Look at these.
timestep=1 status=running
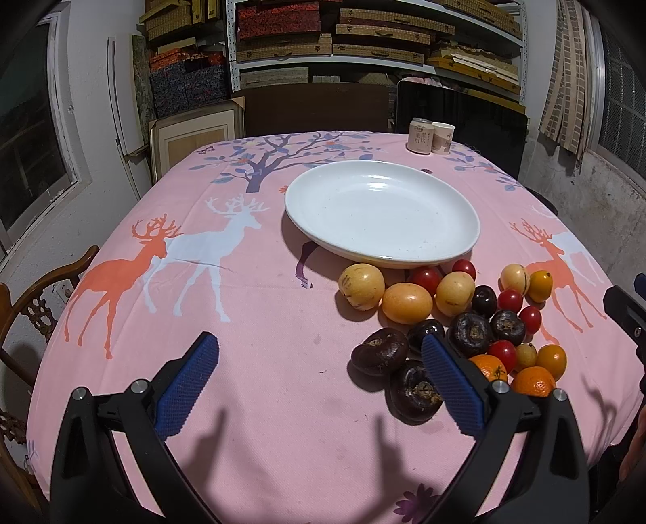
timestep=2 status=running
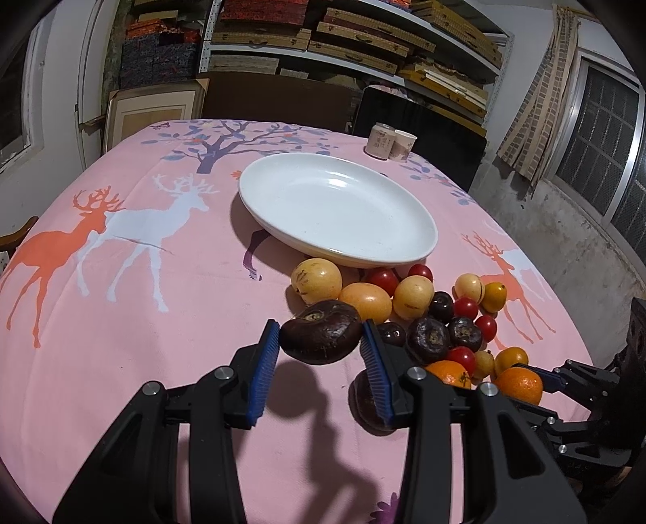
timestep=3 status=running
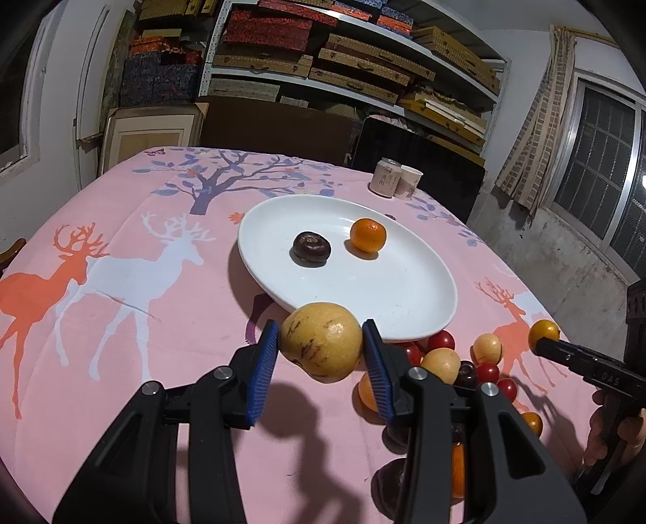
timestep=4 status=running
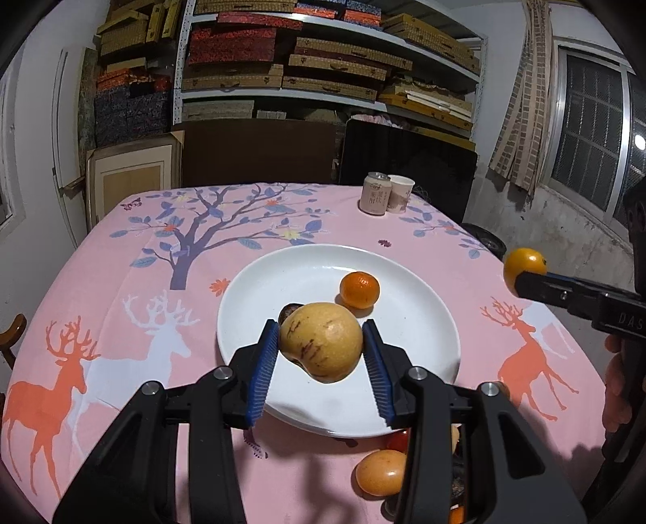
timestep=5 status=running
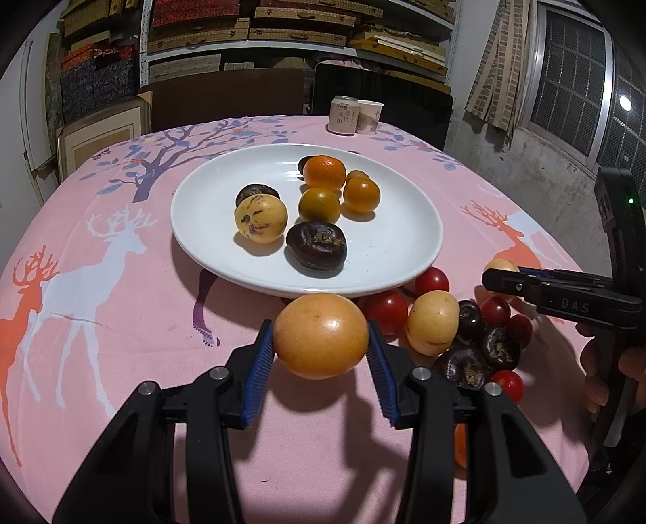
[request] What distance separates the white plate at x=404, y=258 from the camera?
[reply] About 0.203m
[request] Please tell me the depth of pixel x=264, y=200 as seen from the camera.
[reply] About 0.178m
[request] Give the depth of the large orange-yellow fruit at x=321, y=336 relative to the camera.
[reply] About 0.100m
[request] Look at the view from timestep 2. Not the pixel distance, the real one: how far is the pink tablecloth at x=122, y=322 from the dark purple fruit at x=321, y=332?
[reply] About 0.154m
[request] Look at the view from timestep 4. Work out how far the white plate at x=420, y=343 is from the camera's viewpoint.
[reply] About 0.258m
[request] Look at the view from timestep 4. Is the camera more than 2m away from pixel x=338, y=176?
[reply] No
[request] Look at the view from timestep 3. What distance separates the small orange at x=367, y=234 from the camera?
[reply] About 0.296m
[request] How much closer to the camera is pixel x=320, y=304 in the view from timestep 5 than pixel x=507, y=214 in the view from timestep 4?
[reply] 1.173m
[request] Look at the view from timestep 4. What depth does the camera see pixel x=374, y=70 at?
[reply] About 1.019m
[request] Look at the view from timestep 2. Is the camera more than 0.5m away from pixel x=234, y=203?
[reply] No
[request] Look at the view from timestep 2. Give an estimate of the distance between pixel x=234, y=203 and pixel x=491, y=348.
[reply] About 0.346m
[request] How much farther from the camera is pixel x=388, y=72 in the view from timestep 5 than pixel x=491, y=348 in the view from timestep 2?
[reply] 0.951m
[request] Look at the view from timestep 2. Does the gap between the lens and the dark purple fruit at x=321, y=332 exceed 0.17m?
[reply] No
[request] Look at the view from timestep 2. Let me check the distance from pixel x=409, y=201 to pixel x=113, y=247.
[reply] About 0.390m
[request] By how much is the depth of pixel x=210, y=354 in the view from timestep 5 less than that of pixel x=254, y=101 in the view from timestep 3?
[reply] 0.952m
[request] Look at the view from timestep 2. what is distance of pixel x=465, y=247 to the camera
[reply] About 0.360m
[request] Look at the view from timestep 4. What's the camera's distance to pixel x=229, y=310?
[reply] About 0.236m
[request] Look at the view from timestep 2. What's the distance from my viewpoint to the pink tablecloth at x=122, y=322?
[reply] About 0.140m
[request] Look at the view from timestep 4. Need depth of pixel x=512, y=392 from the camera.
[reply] About 0.205m
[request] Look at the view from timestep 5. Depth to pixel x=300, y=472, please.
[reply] About 0.094m
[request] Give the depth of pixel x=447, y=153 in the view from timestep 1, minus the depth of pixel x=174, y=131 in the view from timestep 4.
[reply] -0.424m
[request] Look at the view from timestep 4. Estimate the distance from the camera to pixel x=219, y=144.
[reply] About 1.111m
